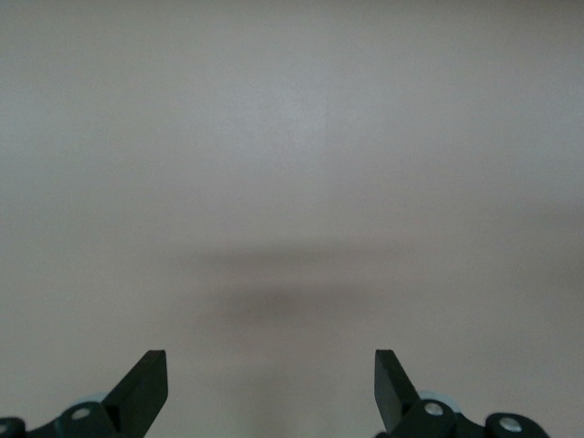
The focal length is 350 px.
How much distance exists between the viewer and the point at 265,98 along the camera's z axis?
564 mm

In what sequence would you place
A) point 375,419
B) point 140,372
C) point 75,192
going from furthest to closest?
point 375,419 > point 75,192 > point 140,372

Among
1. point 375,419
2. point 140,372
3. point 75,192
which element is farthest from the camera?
point 375,419

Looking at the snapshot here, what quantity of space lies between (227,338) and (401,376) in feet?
1.799

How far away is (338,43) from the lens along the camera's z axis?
55.0 centimetres

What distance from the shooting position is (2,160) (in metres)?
0.582

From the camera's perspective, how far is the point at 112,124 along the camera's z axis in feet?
1.877

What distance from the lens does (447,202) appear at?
589mm

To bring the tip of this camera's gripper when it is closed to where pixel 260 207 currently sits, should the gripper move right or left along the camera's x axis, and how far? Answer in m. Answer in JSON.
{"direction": "left", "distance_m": 0.047}

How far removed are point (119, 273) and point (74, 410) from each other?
561 millimetres

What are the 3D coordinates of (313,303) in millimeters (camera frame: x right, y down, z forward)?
(32, 140, 617)

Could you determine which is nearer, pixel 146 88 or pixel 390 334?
pixel 146 88

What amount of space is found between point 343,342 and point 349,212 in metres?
0.234

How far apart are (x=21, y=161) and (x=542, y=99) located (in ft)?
2.811

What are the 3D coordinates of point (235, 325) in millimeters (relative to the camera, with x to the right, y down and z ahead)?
(-104, 181, 624)

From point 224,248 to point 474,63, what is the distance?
50.3 centimetres

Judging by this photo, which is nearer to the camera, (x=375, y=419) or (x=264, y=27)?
(x=264, y=27)

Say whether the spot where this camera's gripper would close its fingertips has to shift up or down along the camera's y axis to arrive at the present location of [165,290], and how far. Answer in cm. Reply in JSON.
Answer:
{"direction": "down", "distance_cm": 5.6}

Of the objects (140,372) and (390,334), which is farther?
(390,334)

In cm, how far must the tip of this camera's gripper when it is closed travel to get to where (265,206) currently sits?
43.8

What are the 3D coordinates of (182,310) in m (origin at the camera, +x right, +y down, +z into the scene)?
(-0.198, 0.154, 0.620)

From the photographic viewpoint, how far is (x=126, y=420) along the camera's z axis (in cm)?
11.8

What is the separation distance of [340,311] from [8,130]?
630 millimetres

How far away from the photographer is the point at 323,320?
24.48 inches

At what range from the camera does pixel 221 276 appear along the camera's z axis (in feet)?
2.002

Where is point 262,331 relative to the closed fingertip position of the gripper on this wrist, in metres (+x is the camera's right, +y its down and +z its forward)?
(-0.047, 0.130, 0.461)

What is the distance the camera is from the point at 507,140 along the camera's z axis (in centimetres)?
57.2
